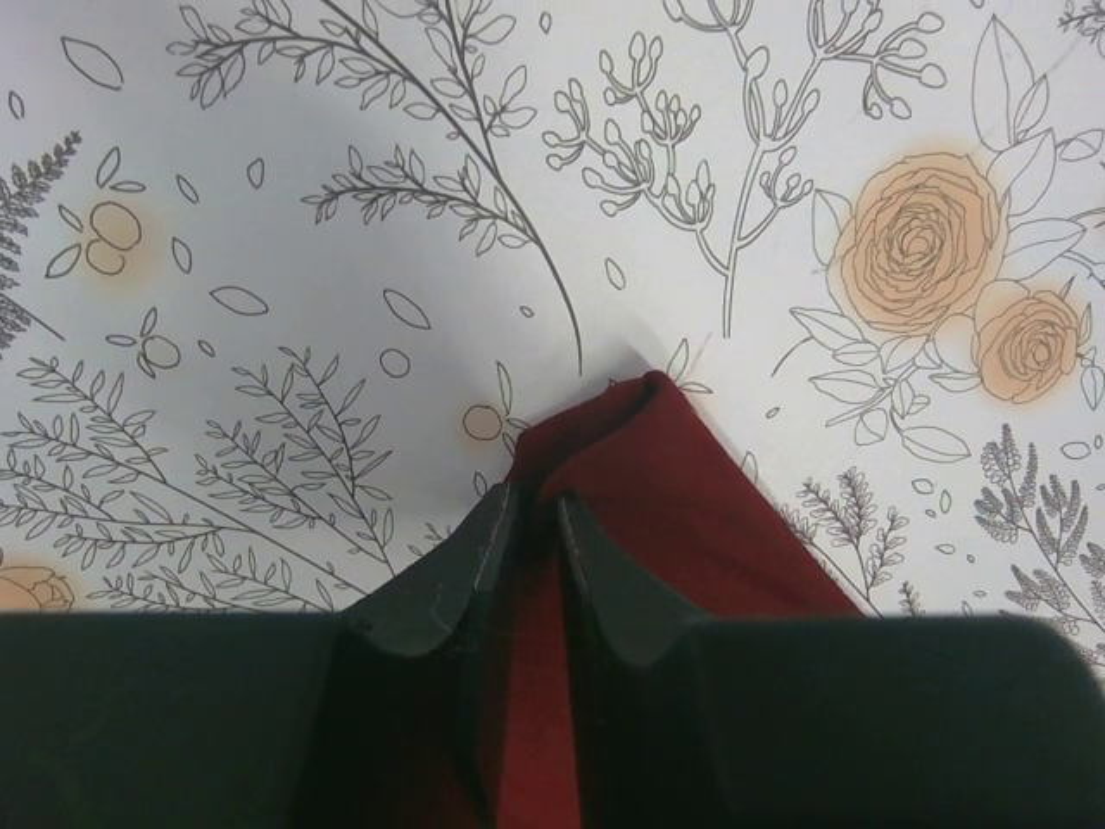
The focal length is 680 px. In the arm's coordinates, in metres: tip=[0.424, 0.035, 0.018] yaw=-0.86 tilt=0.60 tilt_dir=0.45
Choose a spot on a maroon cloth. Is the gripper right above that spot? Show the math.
Maroon cloth: pixel (631, 449)
Going straight down, the gripper lands at: (532, 502)
Error right in the image ≈ 0.021 m
Error up in the image ≈ 0.011 m
Image right, in the arm's axes = (cos(yaw), sin(yaw)) = (cos(-0.86), sin(-0.86)) = (0.652, -0.758)
Image up, in the arm's axes = (-sin(yaw), cos(yaw)) = (0.758, 0.652)
Move = error right * image right + error up * image up = 0.021 * (0.652, -0.758) + 0.011 * (0.758, 0.652) = (0.022, -0.009) m
Target = tip + move = (0.424, 0.035) + (0.022, -0.009) = (0.446, 0.026) m
Length of the move = sqrt(0.022^2 + (-0.009)^2) = 0.024 m
Lined up (within 0.02 m)? 0.024 >= 0.02, so no
